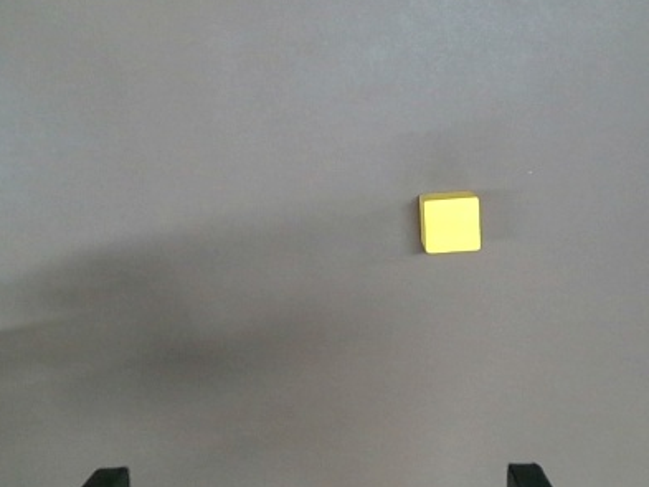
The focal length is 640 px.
dist the block at [451, 223] to the spot at [405, 238]: 6.6 centimetres
depth reading for the block at [451, 223]: 57.4 centimetres
the spot at [156, 418] camera range: 68.5 centimetres
